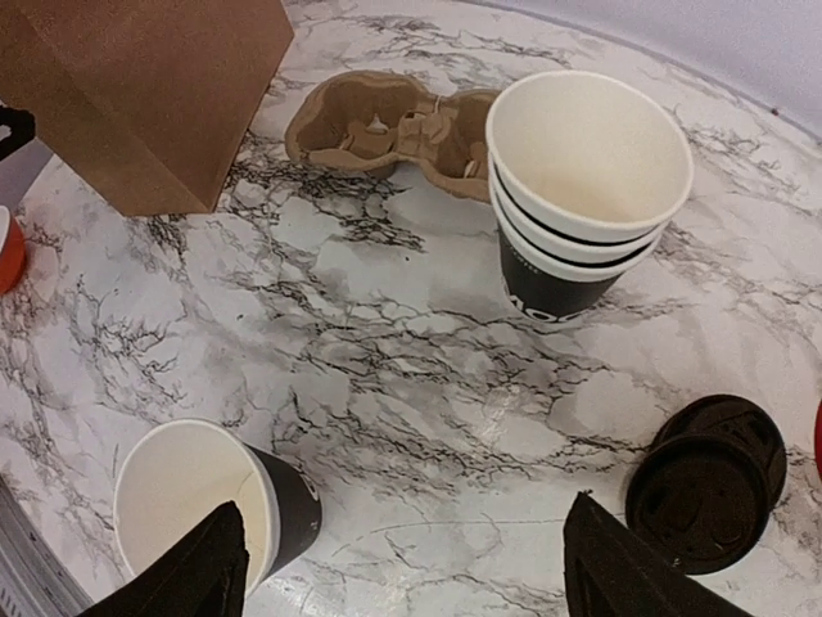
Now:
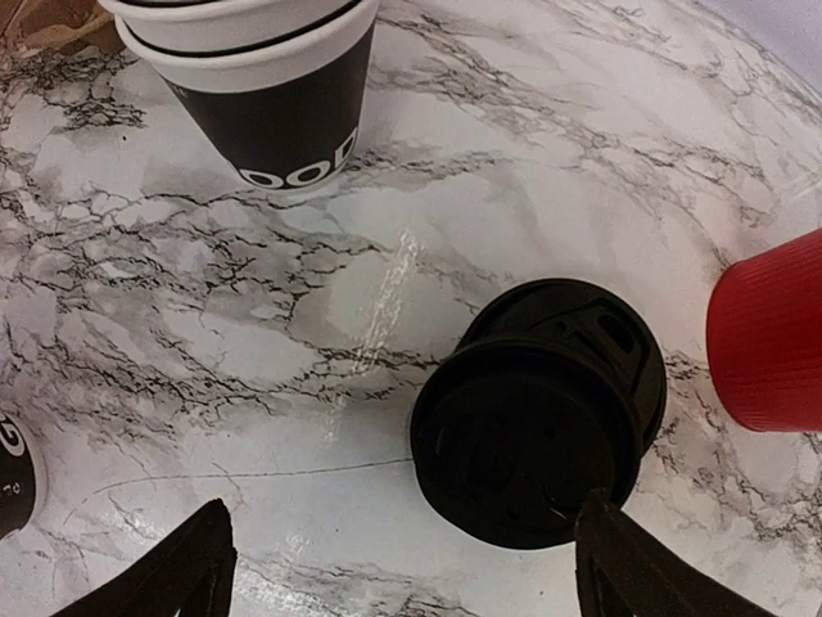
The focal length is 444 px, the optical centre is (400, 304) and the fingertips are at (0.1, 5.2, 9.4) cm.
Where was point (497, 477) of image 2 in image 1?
[684, 522]
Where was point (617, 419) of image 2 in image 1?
[758, 485]
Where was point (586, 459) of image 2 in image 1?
[739, 510]
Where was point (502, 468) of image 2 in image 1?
[688, 516]
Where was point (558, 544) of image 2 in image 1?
[718, 570]
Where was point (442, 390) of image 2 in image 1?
[656, 465]
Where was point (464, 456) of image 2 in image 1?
[665, 508]
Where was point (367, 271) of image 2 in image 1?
[601, 384]
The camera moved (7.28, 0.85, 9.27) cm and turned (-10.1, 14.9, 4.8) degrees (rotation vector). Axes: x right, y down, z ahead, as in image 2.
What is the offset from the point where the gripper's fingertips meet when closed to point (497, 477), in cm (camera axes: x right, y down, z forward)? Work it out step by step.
In image 1: (684, 522)
Lens distortion: too large to triangulate
Depth ≈ 14.5 cm
Right of the camera ≈ 3.4 cm
Down from the camera ≈ 6.0 cm
Offset = (right, down, depth) - fingertips = (3.4, 6.0, 14.5) - (0.1, 5.2, 9.4) = (3.3, 0.8, 5.1) cm
Between the fingers? no
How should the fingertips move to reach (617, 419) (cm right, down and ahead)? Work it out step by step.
In image 1: (758, 485)
Lens distortion: too large to triangulate
Depth ≈ 13.2 cm
Right of the camera ≈ 7.2 cm
Down from the camera ≈ 3.8 cm
Offset = (right, down, depth) - fingertips = (7.2, 3.8, 13.2) - (0.1, 5.2, 9.4) = (7.1, -1.4, 3.8) cm
Between the fingers? no
